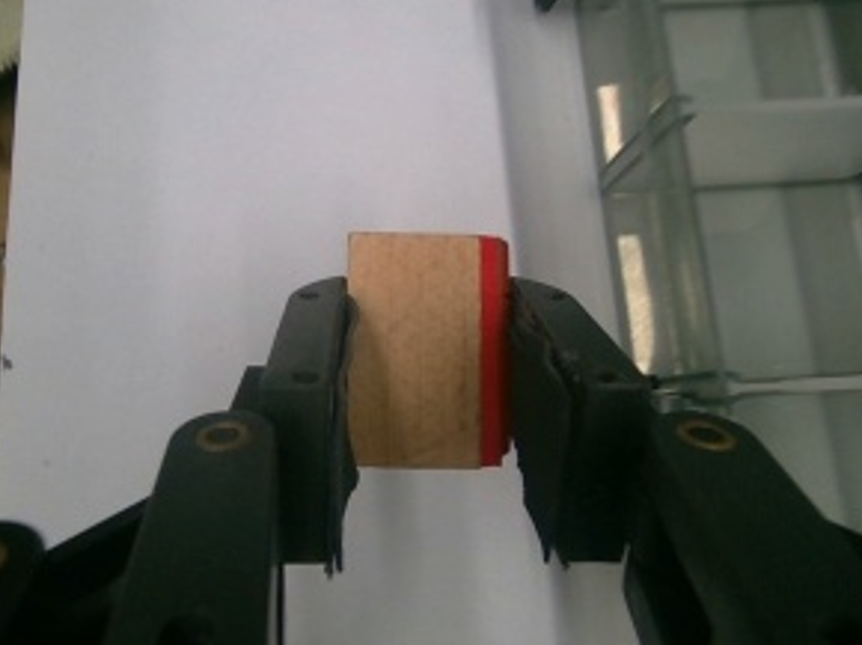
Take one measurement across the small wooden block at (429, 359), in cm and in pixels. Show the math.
Actual size ≈ 3.3 cm
Opposite edges: (429, 233), (429, 468)
Size in the image = 468 − 233 = 235 px
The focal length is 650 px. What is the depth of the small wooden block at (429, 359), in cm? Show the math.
Distance = focal length × actual size ÷ size in the image = 650 × 3.3 ÷ 235 = 9.1 cm
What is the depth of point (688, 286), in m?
0.11
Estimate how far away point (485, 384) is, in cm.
9.2
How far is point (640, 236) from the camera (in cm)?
14.2
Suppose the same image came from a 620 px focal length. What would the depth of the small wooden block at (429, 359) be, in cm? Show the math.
Distance = focal length × actual size ÷ size in the image = 620 × 3.3 ÷ 235 = 8.7 cm
